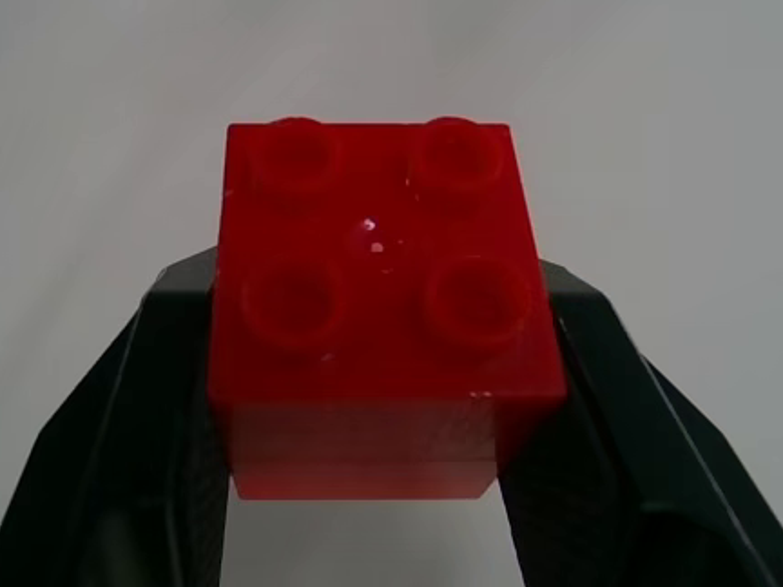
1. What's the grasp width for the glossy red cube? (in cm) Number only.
3.2
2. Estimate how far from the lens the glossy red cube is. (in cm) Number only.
6.4
